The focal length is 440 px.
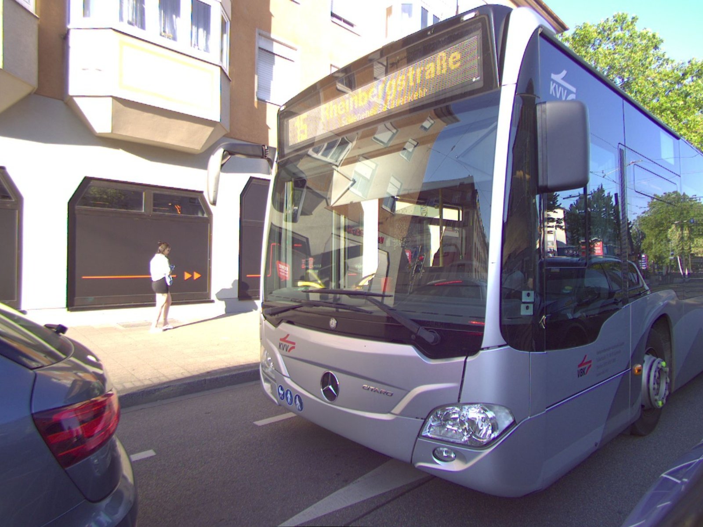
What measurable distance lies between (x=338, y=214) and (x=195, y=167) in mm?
6056

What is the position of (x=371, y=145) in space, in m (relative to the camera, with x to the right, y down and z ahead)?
(0.14, -0.83, 3.19)

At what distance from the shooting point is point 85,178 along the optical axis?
26.3ft

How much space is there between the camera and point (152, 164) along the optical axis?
29.4 feet

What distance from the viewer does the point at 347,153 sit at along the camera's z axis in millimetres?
3400

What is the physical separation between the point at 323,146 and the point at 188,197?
8.10 m

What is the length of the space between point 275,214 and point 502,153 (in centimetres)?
213

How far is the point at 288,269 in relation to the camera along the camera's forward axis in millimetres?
4207

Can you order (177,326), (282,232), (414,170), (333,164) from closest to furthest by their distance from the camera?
(414,170), (333,164), (282,232), (177,326)

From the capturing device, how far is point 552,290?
2943 millimetres

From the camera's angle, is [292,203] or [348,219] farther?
[348,219]

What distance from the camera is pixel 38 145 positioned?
24.3 feet

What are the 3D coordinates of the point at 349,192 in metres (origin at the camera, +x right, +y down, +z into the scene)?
(-0.01, -0.55, 3.45)

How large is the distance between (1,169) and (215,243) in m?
3.99

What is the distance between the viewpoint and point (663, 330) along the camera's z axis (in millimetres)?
4452

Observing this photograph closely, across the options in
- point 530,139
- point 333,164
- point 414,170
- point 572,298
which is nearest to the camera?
point 530,139

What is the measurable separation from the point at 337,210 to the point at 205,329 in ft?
14.7

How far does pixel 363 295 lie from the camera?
11.1ft

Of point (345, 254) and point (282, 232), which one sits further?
point (345, 254)

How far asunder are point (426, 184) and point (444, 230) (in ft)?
5.90

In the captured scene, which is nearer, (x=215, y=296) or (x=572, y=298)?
(x=572, y=298)

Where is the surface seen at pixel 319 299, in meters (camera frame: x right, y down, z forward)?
(-0.24, 0.26, 3.22)

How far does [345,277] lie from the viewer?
4776 mm
